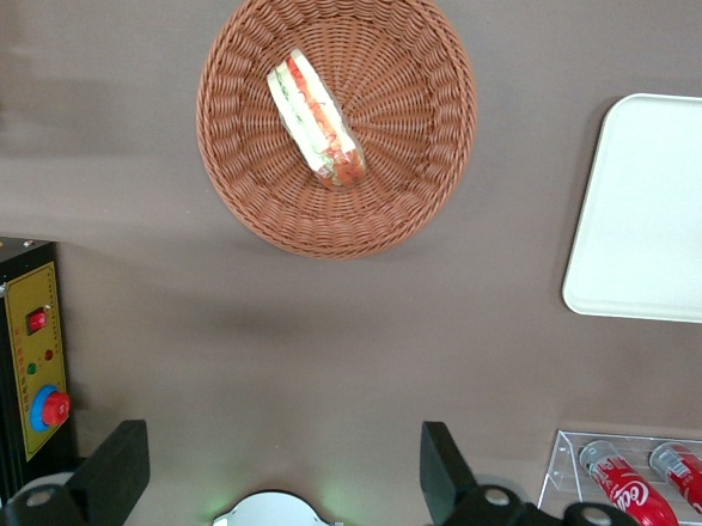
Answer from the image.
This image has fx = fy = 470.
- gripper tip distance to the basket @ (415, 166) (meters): 0.44
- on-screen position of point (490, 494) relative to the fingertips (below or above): below
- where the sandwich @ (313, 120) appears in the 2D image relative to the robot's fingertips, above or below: above
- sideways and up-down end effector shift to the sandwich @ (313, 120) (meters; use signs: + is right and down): (0.01, -0.16)
